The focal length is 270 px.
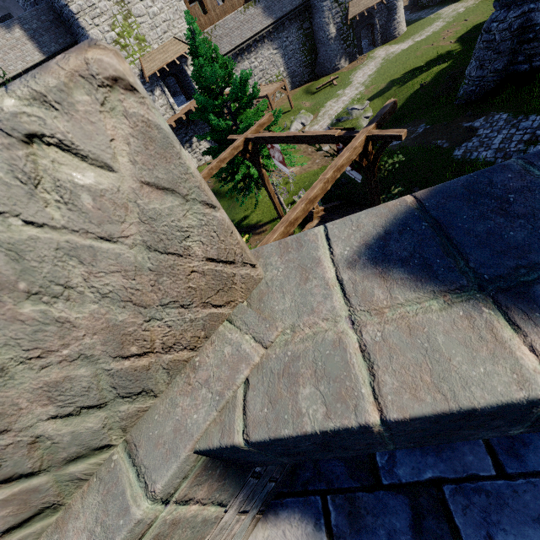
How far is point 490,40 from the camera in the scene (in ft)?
47.4

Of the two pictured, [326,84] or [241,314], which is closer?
[241,314]

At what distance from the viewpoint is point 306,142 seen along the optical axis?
31.8 feet

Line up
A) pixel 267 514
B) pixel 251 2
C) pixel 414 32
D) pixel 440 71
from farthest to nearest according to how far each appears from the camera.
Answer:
pixel 414 32, pixel 251 2, pixel 440 71, pixel 267 514

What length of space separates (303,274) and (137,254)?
70 cm

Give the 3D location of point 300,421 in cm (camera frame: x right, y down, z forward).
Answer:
(10, 49, 88)

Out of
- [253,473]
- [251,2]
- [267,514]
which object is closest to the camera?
[253,473]

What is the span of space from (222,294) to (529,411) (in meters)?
1.08

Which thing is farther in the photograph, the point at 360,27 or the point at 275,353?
the point at 360,27

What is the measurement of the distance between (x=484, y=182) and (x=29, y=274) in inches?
66.6

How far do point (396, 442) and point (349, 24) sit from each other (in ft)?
151

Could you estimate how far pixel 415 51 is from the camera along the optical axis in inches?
1188

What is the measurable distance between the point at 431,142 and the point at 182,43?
2491 cm

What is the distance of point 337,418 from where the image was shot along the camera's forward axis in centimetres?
84

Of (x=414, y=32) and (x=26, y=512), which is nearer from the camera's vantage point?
(x=26, y=512)

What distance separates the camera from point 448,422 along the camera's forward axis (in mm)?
818

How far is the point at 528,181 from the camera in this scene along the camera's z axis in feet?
3.62

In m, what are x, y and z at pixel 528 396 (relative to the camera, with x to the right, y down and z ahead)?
(0.68, 0.33, 0.71)

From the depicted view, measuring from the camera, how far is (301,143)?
9.88m

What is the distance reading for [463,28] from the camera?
95.1ft

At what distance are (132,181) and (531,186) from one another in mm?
1488

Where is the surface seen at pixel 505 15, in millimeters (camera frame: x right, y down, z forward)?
(12037, -12985, 13781)

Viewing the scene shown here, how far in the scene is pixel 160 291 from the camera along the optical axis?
38.7 inches
